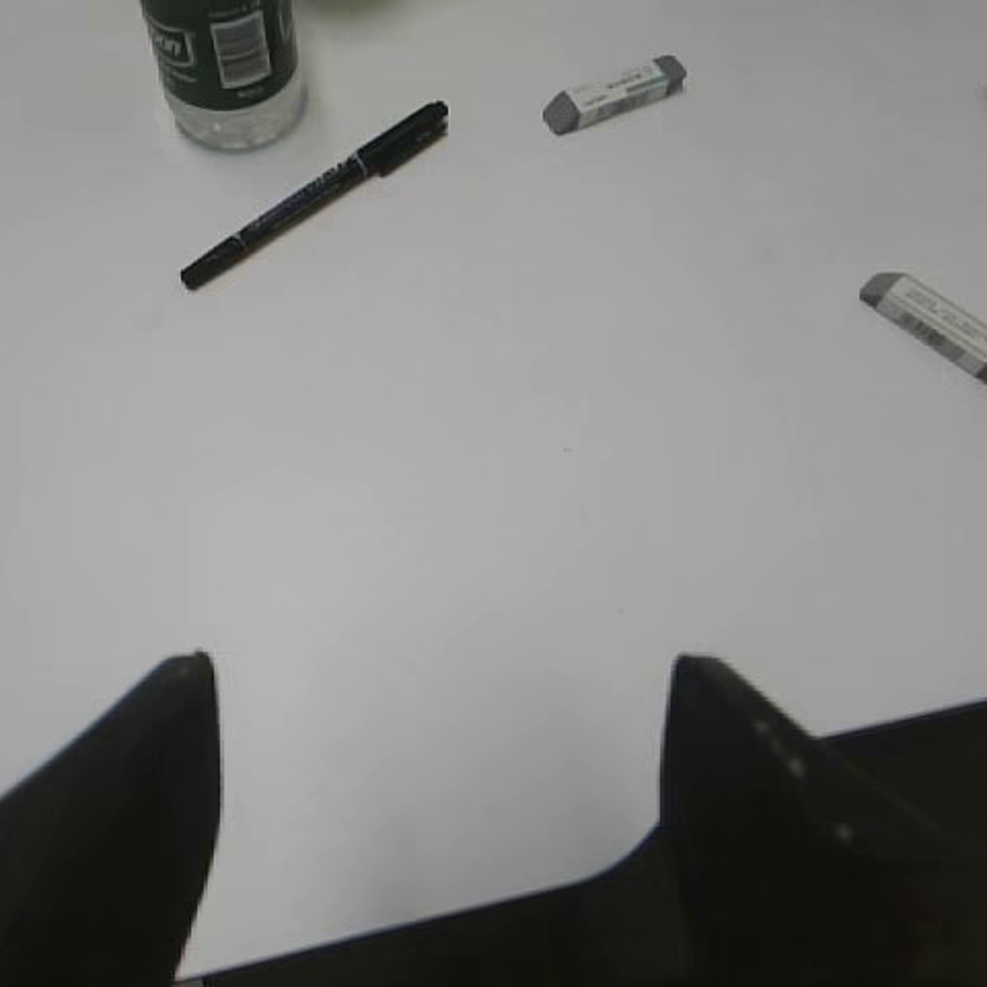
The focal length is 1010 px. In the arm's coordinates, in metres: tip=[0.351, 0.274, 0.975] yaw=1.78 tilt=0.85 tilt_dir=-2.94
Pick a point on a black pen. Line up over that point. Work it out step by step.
Black pen: pixel (422, 128)
Where the gripper would land: (417, 882)
Offset right in the image ≈ -0.001 m
Offset up in the image ≈ 0.303 m
Image right, in the arm's axes = (cos(yaw), sin(yaw)) = (cos(1.78), sin(1.78)) = (-0.208, 0.978)
Image up, in the arm's axes = (-sin(yaw), cos(yaw)) = (-0.978, -0.208)
Move = offset right * image right + offset up * image up = -0.001 * (-0.208, 0.978) + 0.303 * (-0.978, -0.208) = (-0.296, -0.064) m
Goal = tip + move = (0.351, 0.274) + (-0.296, -0.064) = (0.055, 0.210) m
Length of the move = sqrt((-0.296)^2 + (-0.064)^2) = 0.303 m
Lined up to begin with (within 0.02 m)? 0.303 >= 0.02, so no
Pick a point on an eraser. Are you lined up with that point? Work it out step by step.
Eraser: pixel (930, 317)
Where the gripper would land: (417, 882)
Offset right in the image ≈ 0.196 m
Offset up in the image ≈ 0.204 m
Image right, in the arm's axes = (cos(yaw), sin(yaw)) = (cos(1.78), sin(1.78)) = (-0.208, 0.978)
Image up, in the arm's axes = (-sin(yaw), cos(yaw)) = (-0.978, -0.208)
Move = offset right * image right + offset up * image up = 0.196 * (-0.208, 0.978) + 0.204 * (-0.978, -0.208) = (-0.240, 0.149) m
Goal = tip + move = (0.351, 0.274) + (-0.240, 0.149) = (0.111, 0.423) m
Length of the move = sqrt((-0.240)^2 + 0.149^2) = 0.282 m
Lined up (within 0.02 m)? 0.282 >= 0.02, so no
